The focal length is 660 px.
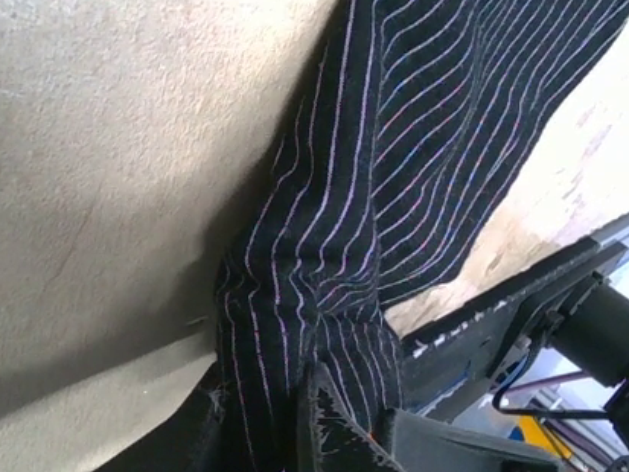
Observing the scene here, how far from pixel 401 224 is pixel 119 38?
9.9 cm

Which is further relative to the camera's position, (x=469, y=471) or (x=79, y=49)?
(x=469, y=471)

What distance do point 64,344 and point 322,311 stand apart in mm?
55

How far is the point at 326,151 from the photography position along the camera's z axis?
130mm

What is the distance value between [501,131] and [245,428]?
0.385 feet

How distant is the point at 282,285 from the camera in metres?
0.132

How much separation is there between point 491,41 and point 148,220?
0.094 meters

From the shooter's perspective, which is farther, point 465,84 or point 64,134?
point 465,84

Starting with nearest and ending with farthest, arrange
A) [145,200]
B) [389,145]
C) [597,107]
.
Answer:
[145,200]
[389,145]
[597,107]

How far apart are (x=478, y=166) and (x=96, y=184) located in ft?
0.394

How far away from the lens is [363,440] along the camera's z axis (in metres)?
0.096

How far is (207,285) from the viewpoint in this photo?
0.488 feet

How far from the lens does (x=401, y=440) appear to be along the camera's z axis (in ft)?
0.528

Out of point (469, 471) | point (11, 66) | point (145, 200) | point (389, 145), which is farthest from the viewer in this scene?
point (469, 471)

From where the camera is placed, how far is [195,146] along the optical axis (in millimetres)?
118

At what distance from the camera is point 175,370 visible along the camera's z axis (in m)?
0.162

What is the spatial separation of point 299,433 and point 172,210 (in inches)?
1.94

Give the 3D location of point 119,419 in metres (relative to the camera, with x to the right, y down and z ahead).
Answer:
(-0.047, 0.045, 0.157)

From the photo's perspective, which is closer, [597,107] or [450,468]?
[450,468]

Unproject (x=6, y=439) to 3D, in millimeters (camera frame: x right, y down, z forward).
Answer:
(-62, 41, 129)

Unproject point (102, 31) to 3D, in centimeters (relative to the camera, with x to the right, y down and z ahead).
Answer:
(-2.9, -2.8, 9.1)

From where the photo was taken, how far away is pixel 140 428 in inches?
6.55

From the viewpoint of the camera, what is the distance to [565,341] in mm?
478
